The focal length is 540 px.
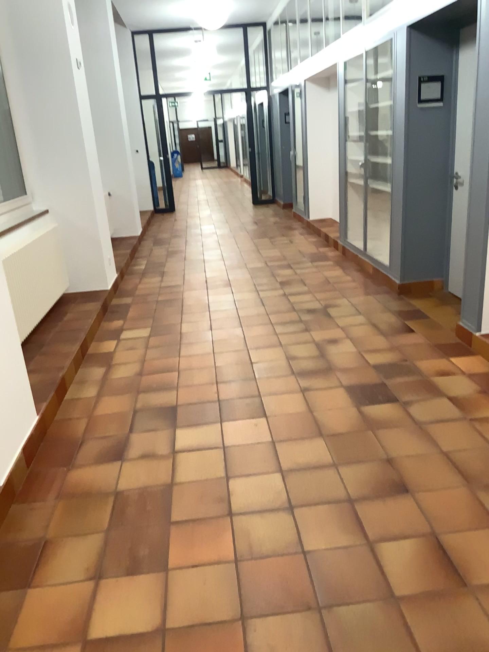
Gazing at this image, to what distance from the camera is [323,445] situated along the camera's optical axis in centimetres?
264

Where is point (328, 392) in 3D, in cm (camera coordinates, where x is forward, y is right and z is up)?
(318, 50, -43)

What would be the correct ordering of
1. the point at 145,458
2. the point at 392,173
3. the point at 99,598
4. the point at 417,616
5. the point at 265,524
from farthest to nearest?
the point at 392,173 → the point at 145,458 → the point at 265,524 → the point at 99,598 → the point at 417,616

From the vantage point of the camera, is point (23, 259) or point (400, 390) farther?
point (23, 259)

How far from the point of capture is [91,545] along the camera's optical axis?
210 cm

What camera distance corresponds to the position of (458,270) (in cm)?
451

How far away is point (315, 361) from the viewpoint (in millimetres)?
3617

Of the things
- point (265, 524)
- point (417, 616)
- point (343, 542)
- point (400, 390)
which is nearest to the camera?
point (417, 616)

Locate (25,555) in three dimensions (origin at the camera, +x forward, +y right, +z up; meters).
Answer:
(2.08, -0.83, -0.91)

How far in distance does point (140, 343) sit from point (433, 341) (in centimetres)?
215

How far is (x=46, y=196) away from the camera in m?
4.81

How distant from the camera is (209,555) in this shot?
2.01 m

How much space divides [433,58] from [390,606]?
13.4ft

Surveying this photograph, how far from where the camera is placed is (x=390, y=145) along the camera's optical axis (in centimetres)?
482

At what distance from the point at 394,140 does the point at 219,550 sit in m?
3.80

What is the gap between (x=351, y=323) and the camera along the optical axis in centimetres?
425

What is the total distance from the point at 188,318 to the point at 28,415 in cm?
212

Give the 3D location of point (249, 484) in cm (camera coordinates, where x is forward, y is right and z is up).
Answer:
(240, 3, -73)

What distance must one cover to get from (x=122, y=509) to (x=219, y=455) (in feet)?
1.76

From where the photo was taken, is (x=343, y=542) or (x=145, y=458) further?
(x=145, y=458)

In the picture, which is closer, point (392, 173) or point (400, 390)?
point (400, 390)

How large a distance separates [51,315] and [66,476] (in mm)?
2194

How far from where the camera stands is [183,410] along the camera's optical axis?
10.2 ft
